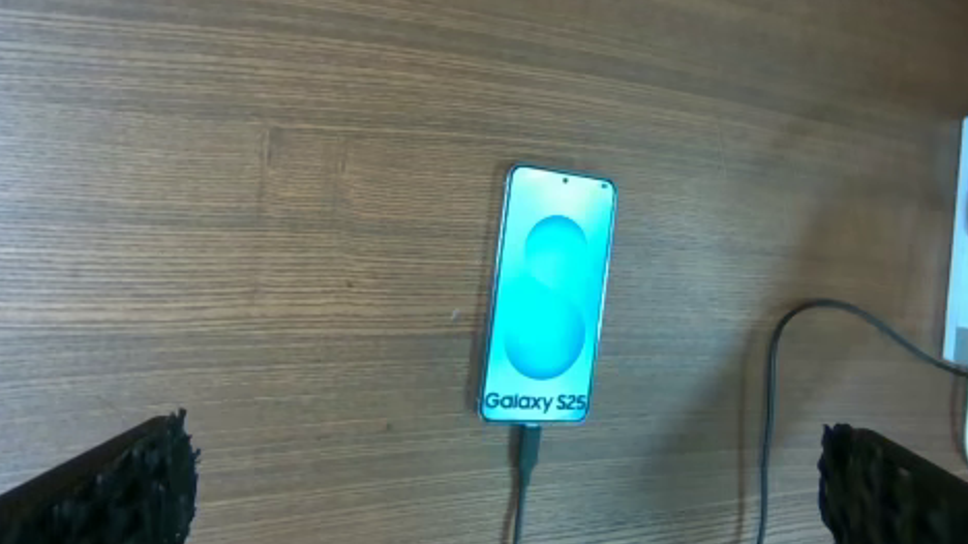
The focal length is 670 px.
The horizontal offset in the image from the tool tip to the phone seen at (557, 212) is 2.1 centimeters right.
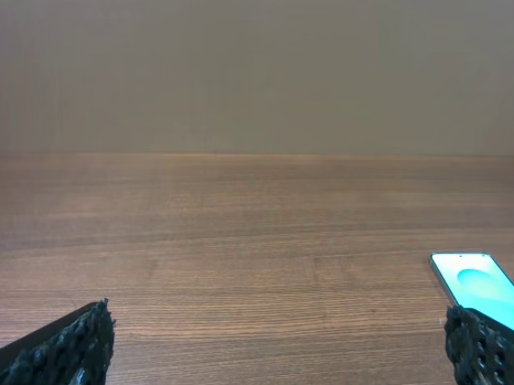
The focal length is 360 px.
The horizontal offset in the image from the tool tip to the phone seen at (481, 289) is 19.1 centimeters right.
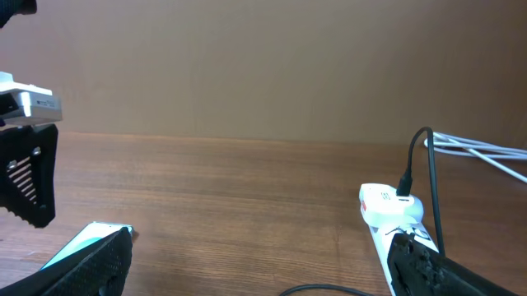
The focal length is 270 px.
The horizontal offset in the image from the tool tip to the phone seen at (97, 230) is 21.8 centimeters left.
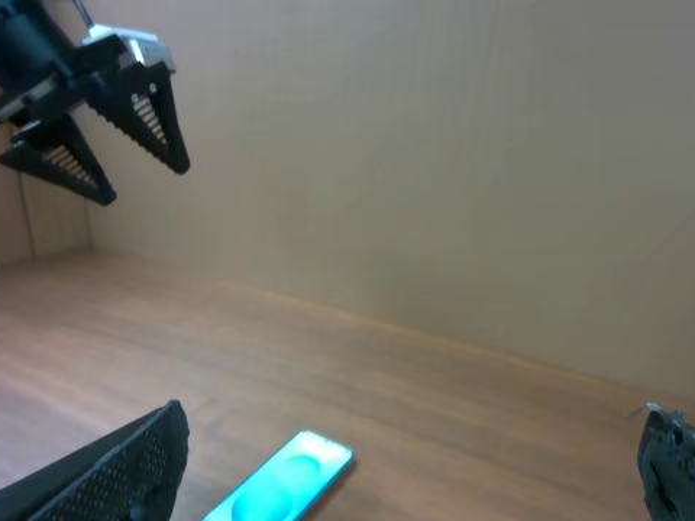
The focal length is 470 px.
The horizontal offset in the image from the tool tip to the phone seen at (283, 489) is 12.0 centimeters left.
